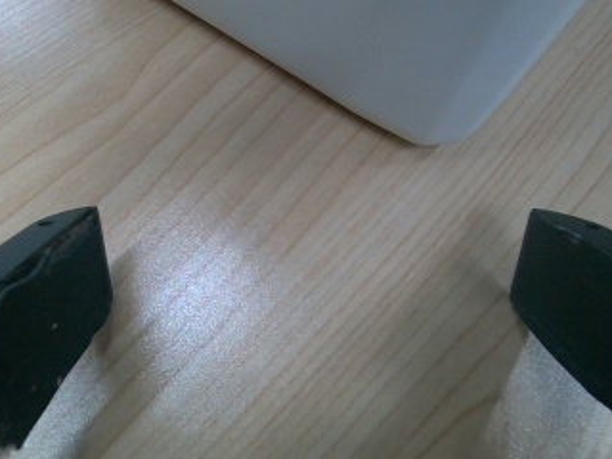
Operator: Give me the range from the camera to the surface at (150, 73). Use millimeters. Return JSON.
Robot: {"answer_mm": 125}
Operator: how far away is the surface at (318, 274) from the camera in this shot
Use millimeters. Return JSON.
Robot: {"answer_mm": 106}
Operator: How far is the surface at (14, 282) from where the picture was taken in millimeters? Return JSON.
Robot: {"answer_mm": 59}
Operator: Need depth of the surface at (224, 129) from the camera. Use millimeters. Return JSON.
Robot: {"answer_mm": 120}
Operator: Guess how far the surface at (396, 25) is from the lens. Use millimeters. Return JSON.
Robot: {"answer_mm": 92}
